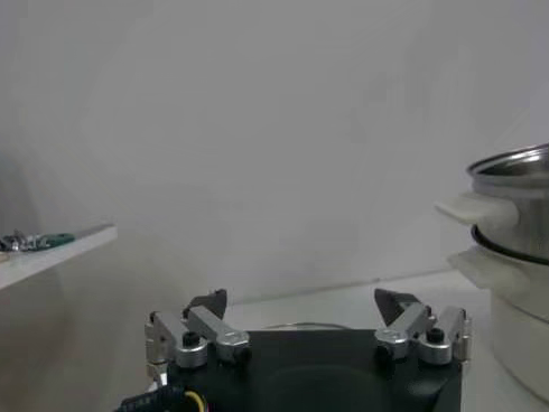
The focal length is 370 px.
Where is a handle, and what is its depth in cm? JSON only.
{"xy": [489, 212], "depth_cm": 32.0}
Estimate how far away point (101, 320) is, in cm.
78.8
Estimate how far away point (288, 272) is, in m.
0.728
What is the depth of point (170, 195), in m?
0.724
